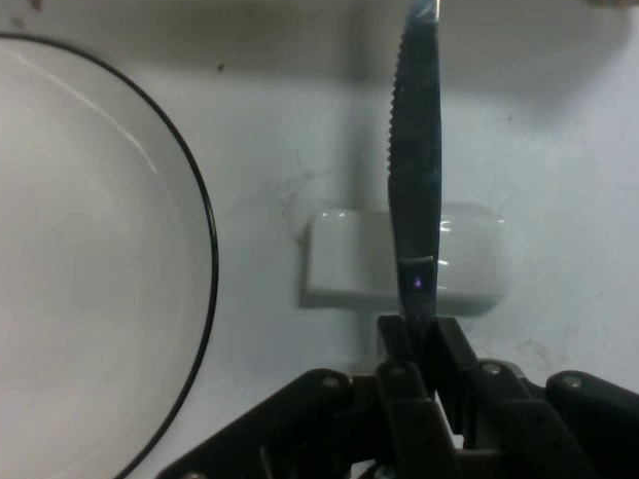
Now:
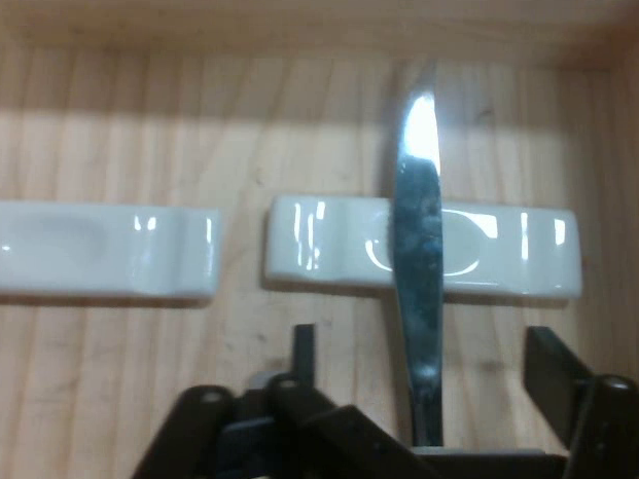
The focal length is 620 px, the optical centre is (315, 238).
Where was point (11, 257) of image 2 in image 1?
out of view
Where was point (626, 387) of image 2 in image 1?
on the gripper
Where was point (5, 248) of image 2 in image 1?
out of view
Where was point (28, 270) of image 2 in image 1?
out of view
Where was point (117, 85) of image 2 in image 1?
out of view
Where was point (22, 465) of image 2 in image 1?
out of view
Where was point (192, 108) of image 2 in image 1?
out of view
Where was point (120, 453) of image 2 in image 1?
out of view
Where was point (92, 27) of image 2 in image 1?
out of view
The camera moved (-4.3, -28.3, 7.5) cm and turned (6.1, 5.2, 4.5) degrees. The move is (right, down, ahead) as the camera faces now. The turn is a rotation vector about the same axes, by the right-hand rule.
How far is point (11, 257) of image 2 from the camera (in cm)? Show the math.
Match in image 1: out of view, so can't triangulate
Depth by eye ≈ 21.3 cm
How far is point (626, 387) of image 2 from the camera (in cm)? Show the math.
Match in image 1: it moves with the camera, so can't triangulate
Depth by eye ≈ 12.8 cm
